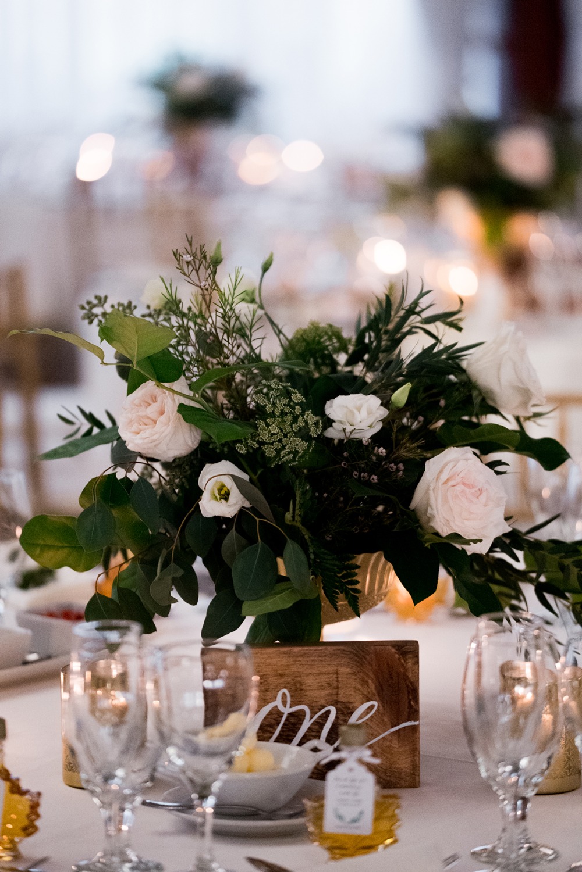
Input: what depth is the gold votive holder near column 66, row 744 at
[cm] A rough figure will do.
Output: It's about 135 centimetres away.
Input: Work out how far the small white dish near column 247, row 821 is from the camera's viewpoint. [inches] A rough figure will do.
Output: 49 inches, roughly.
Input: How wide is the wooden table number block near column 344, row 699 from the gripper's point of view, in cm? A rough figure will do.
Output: Something like 14 centimetres.
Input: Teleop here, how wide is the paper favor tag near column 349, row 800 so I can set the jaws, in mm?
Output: Roughly 37 millimetres.
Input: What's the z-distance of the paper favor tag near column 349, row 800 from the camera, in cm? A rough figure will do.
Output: 121 centimetres from the camera.
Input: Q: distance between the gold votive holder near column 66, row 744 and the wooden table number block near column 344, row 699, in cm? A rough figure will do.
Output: The distance is about 24 centimetres.
